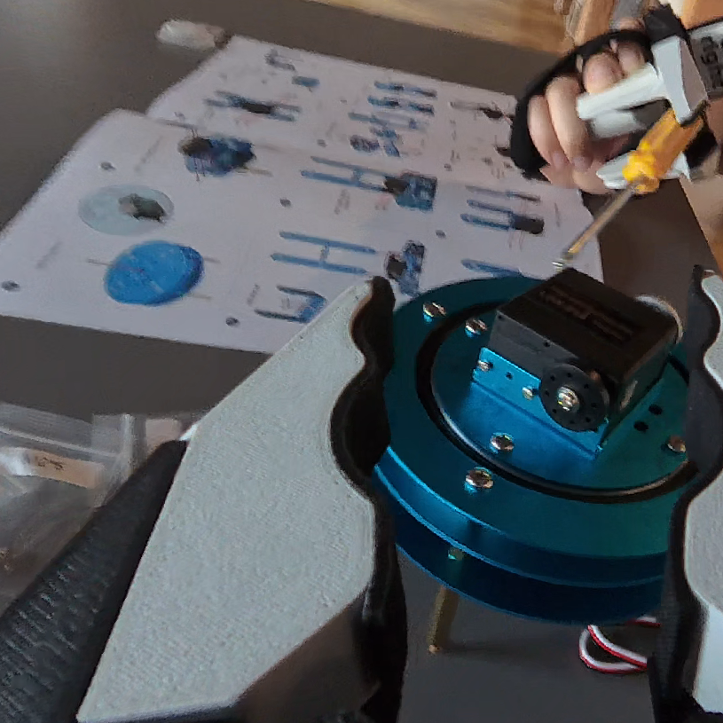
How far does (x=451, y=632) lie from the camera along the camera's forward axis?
0.737 ft

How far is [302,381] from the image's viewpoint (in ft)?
0.354

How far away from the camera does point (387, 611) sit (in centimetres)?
7.6

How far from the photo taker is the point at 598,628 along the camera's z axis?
223 millimetres

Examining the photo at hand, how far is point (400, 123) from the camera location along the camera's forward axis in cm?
54.7

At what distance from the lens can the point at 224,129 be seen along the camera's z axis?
493mm

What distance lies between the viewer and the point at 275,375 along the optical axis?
110 mm
